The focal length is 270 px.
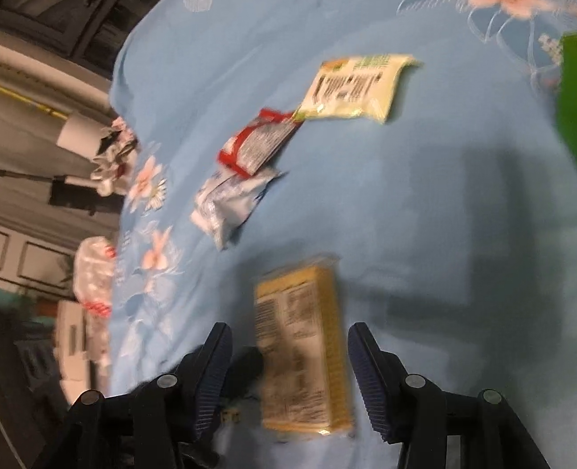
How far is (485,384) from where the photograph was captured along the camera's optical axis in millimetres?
91

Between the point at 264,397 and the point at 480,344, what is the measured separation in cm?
12.7

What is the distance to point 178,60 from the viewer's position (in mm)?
428

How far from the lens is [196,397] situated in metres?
0.068

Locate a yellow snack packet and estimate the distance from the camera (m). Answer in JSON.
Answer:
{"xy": [296, 345], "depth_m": 0.147}

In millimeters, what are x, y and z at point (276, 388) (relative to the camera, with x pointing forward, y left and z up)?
(144, 7, -90)

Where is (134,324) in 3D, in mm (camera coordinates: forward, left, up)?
(309, 205, -116)

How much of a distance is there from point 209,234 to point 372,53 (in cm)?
23.7

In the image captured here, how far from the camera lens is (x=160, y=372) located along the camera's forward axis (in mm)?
249

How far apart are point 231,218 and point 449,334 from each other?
186 millimetres

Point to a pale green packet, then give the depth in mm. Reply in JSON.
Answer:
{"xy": [354, 87], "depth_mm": 181}

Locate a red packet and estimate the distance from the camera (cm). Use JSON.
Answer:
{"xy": [256, 149], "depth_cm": 22.9}

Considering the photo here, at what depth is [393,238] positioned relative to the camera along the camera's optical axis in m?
0.151

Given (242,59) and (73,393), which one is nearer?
(242,59)

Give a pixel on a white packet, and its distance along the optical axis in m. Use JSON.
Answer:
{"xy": [229, 207], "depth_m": 0.227}

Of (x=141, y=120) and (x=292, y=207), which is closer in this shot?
(x=292, y=207)

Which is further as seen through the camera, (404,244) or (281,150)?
(281,150)

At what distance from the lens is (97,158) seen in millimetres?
578

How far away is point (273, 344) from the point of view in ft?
0.515

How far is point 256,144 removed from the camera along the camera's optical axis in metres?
0.230

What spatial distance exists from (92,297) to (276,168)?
2.486 feet
